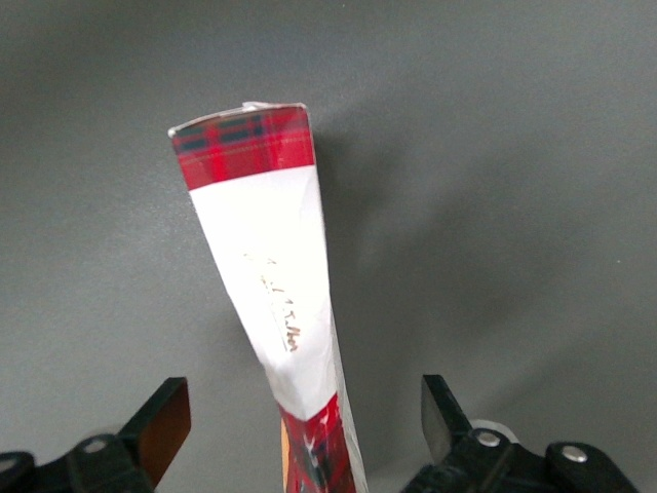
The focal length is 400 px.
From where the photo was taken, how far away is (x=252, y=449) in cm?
24.3

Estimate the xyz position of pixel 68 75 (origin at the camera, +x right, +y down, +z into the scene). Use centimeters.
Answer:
(-13.5, -9.1, 20.3)

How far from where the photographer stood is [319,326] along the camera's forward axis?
0.392ft

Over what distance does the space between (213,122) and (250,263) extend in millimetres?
41

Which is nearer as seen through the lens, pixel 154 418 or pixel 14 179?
pixel 154 418

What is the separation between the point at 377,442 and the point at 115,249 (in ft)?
0.629

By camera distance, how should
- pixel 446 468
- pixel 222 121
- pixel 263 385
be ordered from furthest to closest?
pixel 263 385 > pixel 222 121 > pixel 446 468

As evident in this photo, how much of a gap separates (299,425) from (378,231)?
12.5cm

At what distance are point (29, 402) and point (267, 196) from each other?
22.6 cm

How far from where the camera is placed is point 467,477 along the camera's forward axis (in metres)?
0.084

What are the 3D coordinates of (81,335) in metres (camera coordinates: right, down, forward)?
(-0.143, 0.048, 0.227)

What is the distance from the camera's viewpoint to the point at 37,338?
0.227m

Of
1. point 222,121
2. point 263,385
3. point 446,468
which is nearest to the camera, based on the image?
point 446,468

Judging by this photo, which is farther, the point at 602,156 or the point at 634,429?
the point at 634,429

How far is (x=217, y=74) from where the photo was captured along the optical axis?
0.205 m

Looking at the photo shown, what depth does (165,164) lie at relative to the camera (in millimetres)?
212

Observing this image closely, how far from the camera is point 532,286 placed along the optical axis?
23.0 cm

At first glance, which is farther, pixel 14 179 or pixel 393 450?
pixel 393 450

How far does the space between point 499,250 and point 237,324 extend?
155mm

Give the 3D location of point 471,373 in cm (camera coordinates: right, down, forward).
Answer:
(8.4, 7.3, 23.9)

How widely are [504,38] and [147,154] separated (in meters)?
0.198

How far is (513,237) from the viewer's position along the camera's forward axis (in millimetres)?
225

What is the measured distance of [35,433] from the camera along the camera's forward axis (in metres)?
0.237
